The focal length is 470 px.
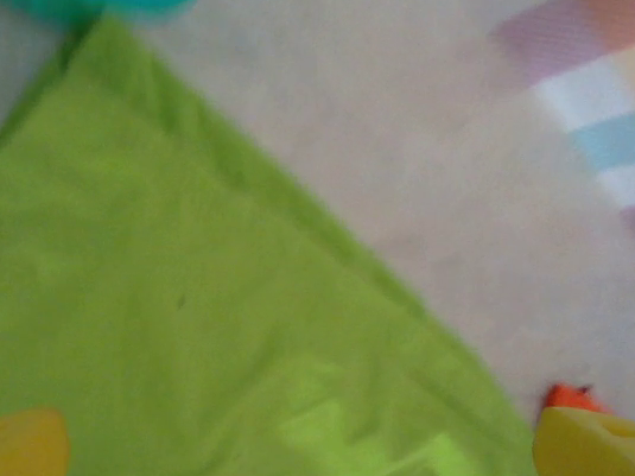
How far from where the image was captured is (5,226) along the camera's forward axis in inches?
8.17

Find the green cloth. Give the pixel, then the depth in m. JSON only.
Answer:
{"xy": [197, 362], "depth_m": 0.246}

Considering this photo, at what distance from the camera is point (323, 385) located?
11.73 inches

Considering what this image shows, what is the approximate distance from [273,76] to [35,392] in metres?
0.24

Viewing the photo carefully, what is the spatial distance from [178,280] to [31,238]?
0.07 m

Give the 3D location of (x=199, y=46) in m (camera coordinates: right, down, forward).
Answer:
(-0.074, -0.121, 0.295)

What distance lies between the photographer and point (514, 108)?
1.712 ft

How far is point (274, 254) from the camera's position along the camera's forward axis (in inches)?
11.83

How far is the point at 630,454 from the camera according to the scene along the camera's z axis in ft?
0.23

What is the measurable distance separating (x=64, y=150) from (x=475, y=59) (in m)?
0.41

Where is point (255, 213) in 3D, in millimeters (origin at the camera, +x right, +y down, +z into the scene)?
(-39, -16, 296)

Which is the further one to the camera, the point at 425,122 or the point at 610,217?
the point at 610,217

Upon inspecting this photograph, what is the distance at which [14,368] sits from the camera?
0.20 meters

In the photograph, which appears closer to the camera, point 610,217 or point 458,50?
point 458,50

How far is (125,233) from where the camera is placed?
237 mm

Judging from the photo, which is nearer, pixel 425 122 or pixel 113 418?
pixel 113 418

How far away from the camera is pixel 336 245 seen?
338mm

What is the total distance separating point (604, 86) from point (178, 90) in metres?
0.47
